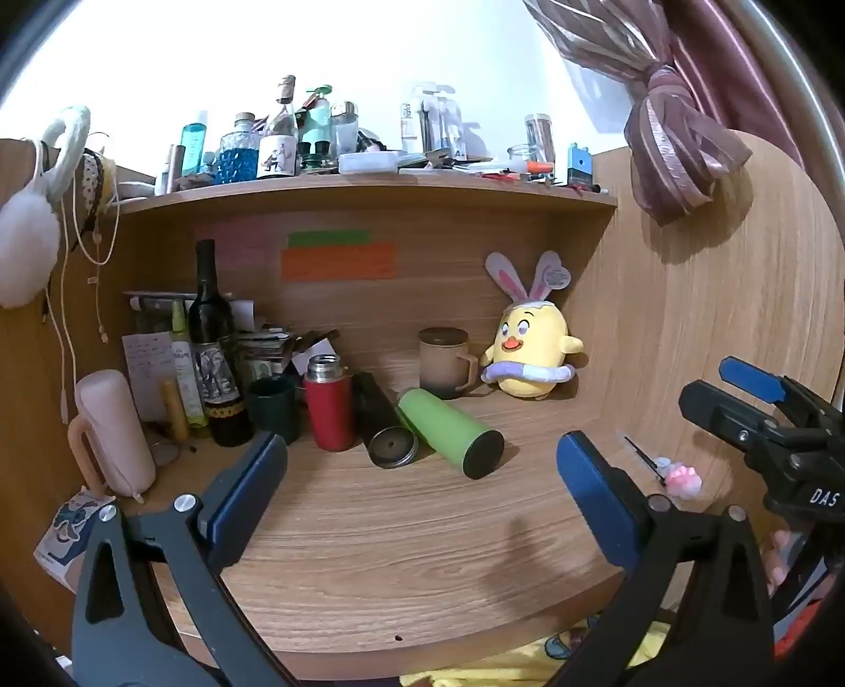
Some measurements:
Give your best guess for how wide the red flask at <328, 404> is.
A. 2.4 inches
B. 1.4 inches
A
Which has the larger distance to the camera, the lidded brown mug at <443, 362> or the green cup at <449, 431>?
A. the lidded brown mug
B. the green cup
A
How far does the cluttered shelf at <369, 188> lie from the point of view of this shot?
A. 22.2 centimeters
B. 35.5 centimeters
B
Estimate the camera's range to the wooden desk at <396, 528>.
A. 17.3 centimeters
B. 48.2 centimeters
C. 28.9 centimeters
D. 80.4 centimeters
C
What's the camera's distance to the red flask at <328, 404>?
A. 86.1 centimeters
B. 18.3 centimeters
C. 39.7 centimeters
C
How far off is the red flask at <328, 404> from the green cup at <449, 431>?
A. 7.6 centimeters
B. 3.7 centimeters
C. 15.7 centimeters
C
